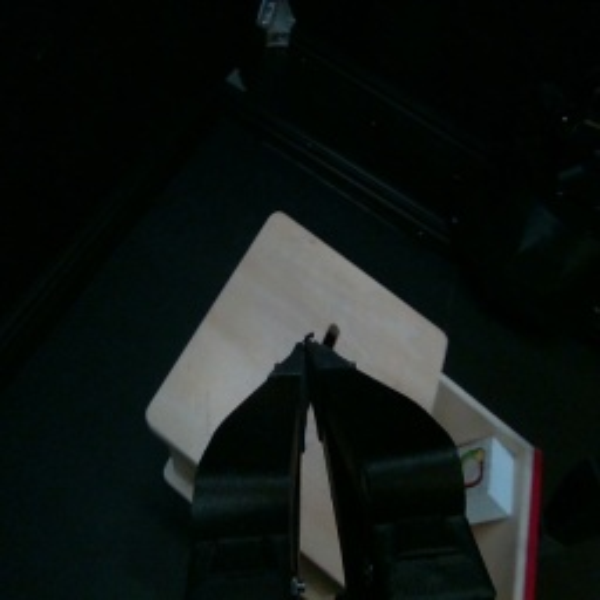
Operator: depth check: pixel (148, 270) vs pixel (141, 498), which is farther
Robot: Pixel (148, 270).
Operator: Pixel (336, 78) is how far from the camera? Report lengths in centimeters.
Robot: 60.7 cm.
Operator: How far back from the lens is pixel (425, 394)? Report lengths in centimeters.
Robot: 25.2 cm.
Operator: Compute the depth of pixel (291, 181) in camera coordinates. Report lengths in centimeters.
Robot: 49.4 cm.
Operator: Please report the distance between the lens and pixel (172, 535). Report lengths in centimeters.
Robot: 30.0 cm.
